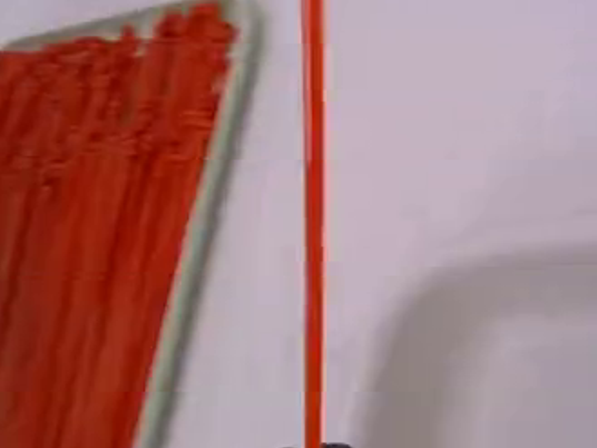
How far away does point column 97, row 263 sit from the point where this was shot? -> 37.3 cm or so.
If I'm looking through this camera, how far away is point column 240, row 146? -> It's roughly 35.5 cm from the lens.
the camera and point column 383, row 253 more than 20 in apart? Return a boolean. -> false
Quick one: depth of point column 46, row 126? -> I'd say 44.9 cm.
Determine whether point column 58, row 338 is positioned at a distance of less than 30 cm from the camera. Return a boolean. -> false
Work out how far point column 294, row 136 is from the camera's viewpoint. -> I'd estimate 33.4 cm.
